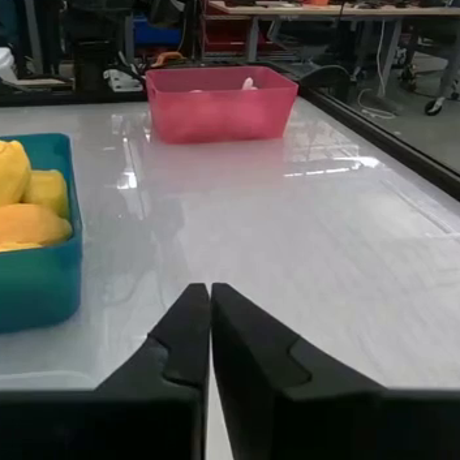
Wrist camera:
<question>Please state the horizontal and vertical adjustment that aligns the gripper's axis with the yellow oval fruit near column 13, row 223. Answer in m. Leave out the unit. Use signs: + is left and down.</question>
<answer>[0.118, 0.043]</answer>
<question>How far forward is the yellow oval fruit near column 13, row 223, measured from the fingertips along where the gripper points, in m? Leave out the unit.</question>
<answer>0.175</answer>
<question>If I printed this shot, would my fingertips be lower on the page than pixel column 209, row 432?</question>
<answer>no</answer>
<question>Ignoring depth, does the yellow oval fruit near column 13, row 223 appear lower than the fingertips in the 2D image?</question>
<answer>no</answer>
